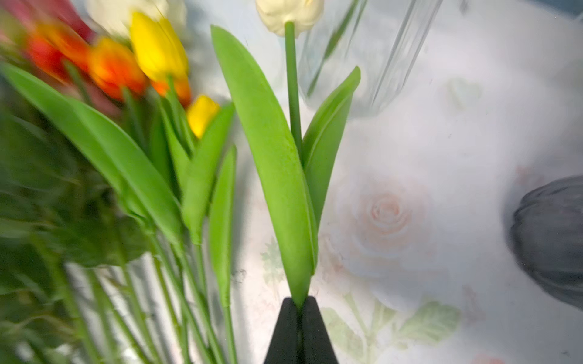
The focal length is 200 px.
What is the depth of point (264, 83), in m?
0.089
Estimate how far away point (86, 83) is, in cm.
15.0
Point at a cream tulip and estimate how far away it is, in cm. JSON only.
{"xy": [304, 17], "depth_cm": 10.7}
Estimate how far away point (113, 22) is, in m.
0.167
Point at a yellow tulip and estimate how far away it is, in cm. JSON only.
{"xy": [158, 49], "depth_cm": 15.6}
